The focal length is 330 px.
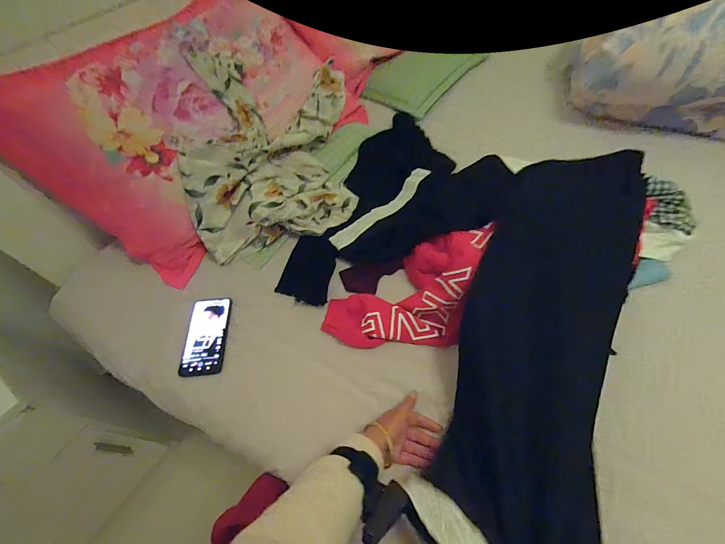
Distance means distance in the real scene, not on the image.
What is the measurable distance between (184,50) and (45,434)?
2.793ft

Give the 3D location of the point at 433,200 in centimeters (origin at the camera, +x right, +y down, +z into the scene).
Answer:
(15.2, -15.4, 70.0)

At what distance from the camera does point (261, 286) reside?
27.59 inches

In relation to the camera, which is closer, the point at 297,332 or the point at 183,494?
the point at 297,332

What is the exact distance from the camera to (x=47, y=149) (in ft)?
1.803

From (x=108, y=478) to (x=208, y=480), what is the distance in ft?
1.024

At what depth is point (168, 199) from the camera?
0.684 metres

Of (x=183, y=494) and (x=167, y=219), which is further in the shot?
(x=183, y=494)

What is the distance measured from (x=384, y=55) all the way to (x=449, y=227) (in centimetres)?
67.0

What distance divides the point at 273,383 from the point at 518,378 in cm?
41.7

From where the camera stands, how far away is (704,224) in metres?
0.656

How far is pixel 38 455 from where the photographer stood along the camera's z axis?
2.292 ft

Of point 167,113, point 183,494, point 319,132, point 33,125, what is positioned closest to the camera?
point 33,125

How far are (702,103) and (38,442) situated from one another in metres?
1.689

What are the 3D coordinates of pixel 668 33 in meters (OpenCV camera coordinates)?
(0.696, -0.541, 0.740)

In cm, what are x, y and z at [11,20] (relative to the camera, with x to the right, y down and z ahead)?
(-45.9, -32.9, 42.6)

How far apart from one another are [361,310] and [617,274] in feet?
1.434

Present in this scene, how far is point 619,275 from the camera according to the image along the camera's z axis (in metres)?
0.531

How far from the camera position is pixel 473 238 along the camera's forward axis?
60.3cm

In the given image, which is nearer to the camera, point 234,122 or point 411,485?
point 411,485

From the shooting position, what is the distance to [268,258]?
728 mm

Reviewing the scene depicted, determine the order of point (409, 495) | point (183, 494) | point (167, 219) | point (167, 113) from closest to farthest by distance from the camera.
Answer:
point (409, 495)
point (167, 113)
point (167, 219)
point (183, 494)

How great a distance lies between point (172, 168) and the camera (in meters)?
0.640
